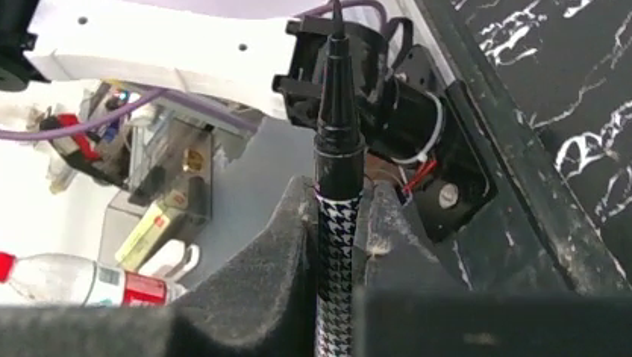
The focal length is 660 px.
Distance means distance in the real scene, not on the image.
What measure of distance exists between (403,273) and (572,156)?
376 millimetres

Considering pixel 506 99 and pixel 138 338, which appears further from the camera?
pixel 506 99

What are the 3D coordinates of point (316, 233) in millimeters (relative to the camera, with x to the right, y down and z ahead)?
(0, 9, 115)

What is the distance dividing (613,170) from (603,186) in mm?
12

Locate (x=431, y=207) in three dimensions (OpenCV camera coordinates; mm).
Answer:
(93, 23, 526)

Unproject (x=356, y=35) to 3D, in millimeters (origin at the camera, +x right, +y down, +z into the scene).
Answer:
(31, -105, 473)

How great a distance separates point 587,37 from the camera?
446 mm

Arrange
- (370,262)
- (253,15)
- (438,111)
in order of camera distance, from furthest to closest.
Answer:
(253,15)
(438,111)
(370,262)

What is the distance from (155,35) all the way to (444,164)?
24.3 centimetres

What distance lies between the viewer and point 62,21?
49.0 cm

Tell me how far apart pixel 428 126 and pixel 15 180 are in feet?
5.831

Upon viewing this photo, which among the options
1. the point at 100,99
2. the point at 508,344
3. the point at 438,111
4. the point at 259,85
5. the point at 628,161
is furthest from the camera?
the point at 100,99

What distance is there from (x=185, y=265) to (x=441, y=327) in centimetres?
87.5

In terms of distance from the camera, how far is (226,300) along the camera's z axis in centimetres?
8.2

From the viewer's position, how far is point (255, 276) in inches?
3.55

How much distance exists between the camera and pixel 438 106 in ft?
1.747

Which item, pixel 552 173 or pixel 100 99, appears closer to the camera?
pixel 552 173

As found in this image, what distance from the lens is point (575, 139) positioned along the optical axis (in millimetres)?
429

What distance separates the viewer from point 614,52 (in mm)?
422

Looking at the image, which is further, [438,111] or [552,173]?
[438,111]

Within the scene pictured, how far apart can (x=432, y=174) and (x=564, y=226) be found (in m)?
0.137

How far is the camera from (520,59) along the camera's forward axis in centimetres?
49.7

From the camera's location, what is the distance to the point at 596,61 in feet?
1.421
